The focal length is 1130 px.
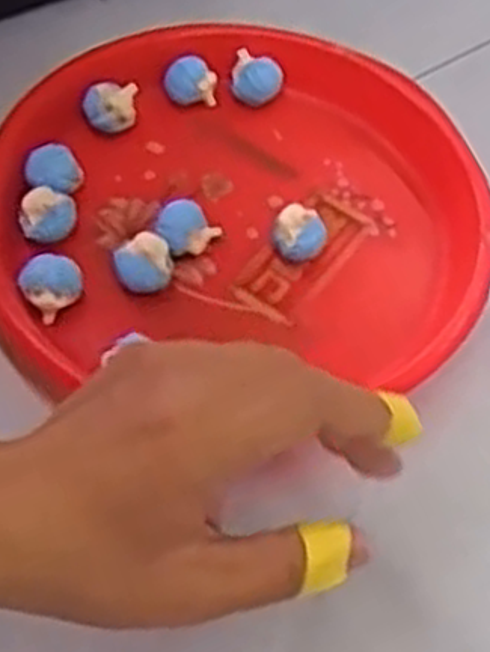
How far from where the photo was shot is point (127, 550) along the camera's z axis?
37.3cm

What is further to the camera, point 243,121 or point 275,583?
point 243,121

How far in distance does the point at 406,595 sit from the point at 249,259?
0.18 m

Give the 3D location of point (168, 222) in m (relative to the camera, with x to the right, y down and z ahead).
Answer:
(-0.038, -0.051, 0.555)

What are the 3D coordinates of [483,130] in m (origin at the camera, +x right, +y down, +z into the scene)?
(0.140, -0.114, 0.646)

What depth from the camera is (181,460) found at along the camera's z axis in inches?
14.34

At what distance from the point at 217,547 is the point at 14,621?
136mm

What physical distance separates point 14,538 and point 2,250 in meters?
0.20

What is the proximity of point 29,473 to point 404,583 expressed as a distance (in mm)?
192

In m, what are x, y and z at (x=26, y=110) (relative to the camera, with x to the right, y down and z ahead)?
(-0.114, -0.112, 0.585)

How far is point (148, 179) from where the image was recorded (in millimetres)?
597

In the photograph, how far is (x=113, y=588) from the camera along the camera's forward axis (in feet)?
1.24

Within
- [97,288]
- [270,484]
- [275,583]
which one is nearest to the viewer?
[275,583]

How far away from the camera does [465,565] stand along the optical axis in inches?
19.87

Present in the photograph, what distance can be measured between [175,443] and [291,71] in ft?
1.04

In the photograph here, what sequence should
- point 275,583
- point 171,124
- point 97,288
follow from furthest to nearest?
1. point 171,124
2. point 97,288
3. point 275,583

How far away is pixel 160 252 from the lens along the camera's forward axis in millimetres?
543

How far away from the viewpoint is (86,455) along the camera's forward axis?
0.38 meters

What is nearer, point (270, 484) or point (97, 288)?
point (270, 484)

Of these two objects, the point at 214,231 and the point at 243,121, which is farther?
the point at 243,121

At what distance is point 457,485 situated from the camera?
52.0 centimetres

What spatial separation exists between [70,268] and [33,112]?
0.10 metres

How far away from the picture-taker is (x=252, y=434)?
1.198 ft
